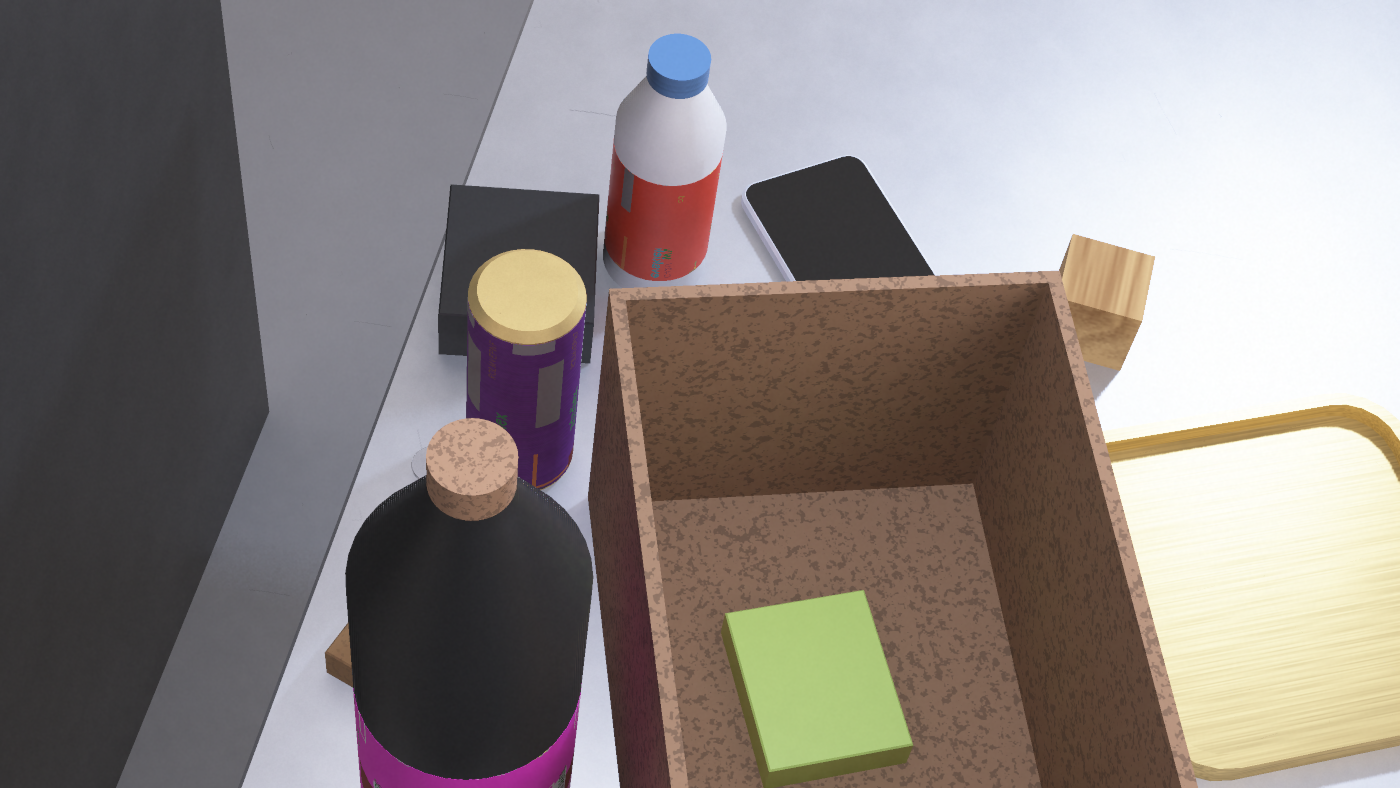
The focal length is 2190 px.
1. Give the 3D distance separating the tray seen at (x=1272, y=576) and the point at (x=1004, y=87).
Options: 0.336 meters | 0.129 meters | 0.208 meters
0.336 meters
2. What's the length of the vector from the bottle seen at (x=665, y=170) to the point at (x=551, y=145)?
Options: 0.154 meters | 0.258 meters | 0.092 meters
0.154 meters
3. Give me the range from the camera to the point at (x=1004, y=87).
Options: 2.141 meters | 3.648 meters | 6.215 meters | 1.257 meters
1.257 meters
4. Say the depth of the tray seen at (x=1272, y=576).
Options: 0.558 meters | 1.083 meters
1.083 meters
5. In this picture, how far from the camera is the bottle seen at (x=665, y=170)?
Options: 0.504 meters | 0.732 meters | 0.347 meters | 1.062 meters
1.062 meters
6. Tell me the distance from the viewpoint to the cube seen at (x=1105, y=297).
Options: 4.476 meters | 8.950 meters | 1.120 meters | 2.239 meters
1.120 meters
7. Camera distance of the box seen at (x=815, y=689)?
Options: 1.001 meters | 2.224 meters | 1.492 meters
1.001 meters
